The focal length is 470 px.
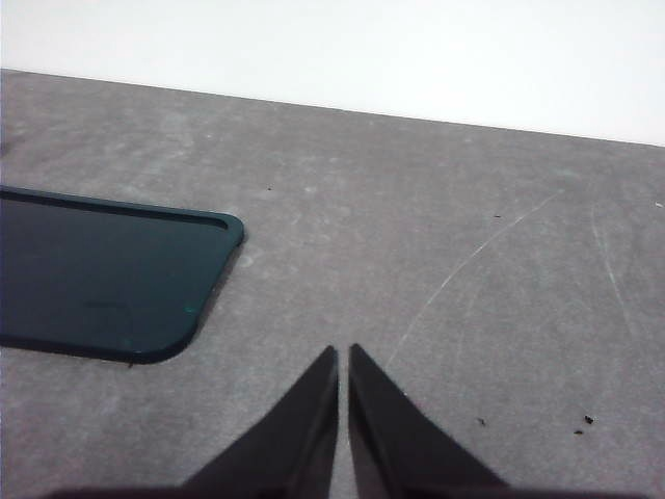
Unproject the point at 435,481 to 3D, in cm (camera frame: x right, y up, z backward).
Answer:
(1.4, -3.3, -6.7)

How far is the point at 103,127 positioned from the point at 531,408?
21.05 inches

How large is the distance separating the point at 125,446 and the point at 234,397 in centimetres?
5.5

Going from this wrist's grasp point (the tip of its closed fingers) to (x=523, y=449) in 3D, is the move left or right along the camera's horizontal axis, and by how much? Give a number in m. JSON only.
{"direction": "right", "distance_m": 0.092}

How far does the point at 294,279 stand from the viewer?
343 millimetres

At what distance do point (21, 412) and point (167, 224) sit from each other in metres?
0.182

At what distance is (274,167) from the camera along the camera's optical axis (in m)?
0.506

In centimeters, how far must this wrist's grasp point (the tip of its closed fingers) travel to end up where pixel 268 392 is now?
14.7

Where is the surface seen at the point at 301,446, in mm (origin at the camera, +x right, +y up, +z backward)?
(-6, -32, -76)

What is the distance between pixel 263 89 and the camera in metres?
0.692

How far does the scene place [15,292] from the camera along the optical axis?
0.297m

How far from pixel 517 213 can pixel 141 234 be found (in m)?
0.348

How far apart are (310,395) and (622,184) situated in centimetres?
58.9

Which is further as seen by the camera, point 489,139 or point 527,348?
point 489,139

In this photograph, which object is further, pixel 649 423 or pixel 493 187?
pixel 493 187

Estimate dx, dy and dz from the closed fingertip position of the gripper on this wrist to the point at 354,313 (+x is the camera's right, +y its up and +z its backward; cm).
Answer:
(0.9, -1.5, -19.5)

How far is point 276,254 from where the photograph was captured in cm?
36.9

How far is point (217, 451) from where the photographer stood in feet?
0.733

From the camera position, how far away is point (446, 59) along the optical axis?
2.145ft

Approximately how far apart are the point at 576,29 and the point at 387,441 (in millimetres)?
702

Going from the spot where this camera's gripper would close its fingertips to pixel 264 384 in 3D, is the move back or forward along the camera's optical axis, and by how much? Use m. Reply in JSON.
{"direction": "forward", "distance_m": 0.136}

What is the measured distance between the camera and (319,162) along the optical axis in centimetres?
52.9

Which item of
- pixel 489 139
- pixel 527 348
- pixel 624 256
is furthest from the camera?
pixel 489 139

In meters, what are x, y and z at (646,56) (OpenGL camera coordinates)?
(0.413, 0.259, -0.633)

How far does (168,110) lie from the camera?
0.625 meters

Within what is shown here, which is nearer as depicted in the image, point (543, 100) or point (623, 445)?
point (623, 445)

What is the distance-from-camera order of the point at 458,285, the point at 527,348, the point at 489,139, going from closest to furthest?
the point at 527,348 → the point at 458,285 → the point at 489,139
